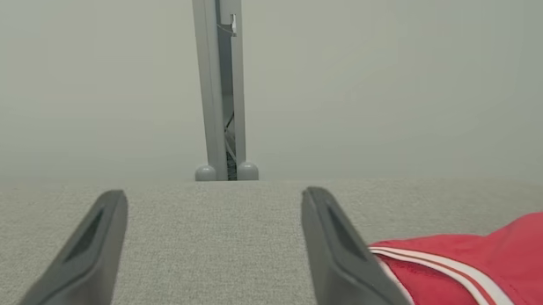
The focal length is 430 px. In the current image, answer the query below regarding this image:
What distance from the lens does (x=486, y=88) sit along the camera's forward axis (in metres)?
0.744

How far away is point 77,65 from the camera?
0.681 m

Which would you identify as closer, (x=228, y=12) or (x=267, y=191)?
(x=267, y=191)

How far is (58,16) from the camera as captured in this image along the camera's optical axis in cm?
64.7

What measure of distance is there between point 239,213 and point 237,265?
82 mm

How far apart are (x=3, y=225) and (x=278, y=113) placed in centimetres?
46.9

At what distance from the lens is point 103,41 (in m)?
0.670

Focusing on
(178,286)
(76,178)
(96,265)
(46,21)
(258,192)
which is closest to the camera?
(96,265)

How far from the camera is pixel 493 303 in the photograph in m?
0.251

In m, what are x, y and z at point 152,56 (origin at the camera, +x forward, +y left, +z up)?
(0.688, 0.195, 0.156)

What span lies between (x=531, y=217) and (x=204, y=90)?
0.522 meters

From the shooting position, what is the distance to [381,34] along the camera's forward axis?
0.699m

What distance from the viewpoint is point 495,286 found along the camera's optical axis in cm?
26.4

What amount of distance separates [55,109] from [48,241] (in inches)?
16.49

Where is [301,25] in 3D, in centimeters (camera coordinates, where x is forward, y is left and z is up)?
(68.6, -4.3, 19.7)

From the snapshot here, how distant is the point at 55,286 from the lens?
0.233 feet

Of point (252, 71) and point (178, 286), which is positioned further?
point (252, 71)

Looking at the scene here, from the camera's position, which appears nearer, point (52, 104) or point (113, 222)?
point (113, 222)

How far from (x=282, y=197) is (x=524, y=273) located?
229 mm

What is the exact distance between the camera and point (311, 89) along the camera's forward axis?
0.731 metres

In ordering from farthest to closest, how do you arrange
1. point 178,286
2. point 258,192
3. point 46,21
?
point 46,21 > point 258,192 > point 178,286

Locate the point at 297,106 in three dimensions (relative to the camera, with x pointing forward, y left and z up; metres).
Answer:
(0.743, -0.040, 0.076)

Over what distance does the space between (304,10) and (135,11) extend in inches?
10.29
